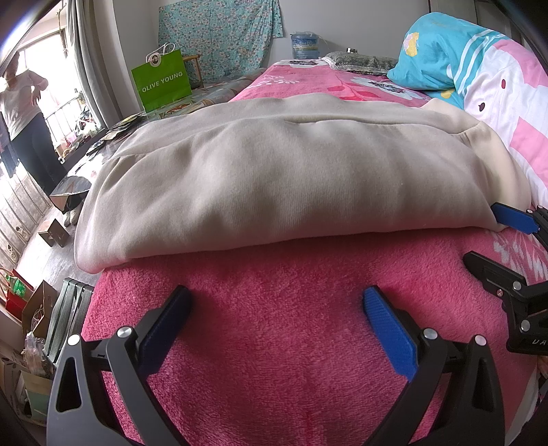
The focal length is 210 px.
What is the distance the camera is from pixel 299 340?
0.114 m

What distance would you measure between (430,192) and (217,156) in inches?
6.62

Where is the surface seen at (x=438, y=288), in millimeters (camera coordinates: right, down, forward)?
(133, 48, 128)

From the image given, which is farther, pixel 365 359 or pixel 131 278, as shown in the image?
pixel 131 278

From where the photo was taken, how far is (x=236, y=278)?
14.5 centimetres

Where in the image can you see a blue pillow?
(435, 58)

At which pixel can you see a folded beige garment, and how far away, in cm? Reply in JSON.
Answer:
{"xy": [274, 172], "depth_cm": 13.2}

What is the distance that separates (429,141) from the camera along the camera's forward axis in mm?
180

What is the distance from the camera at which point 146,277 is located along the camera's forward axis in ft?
0.475

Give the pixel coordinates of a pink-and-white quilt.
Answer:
[514, 113]

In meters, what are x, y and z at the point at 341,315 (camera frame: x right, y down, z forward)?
(0.043, 0.055, 0.122)

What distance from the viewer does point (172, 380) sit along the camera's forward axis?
0.313 feet

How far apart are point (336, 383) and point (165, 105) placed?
1581mm

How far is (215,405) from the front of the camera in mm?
87

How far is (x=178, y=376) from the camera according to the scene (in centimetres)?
9.7

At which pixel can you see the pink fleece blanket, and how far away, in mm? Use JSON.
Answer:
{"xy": [274, 326], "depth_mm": 121}

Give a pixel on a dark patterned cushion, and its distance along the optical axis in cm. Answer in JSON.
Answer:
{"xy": [360, 62], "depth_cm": 93.0}

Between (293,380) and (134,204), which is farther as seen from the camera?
(134,204)

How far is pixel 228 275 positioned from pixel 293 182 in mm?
78

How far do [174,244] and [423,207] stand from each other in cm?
18.5

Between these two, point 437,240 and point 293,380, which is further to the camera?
point 437,240

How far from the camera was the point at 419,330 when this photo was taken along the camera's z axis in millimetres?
73
